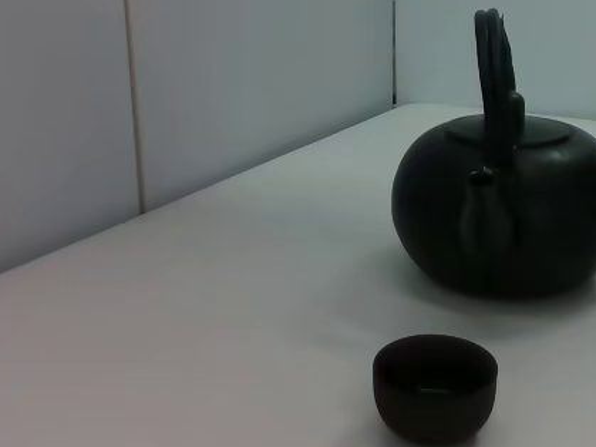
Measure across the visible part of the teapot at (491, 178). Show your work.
Real size: about 11.4 cm
Edge pixels: (404, 248), (562, 122)
Apparent size = sqrt((562 - 404)^2 + (248 - 122)^2) = 202 px
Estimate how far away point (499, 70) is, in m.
0.449
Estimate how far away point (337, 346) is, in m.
0.428
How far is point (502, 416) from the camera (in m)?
0.366
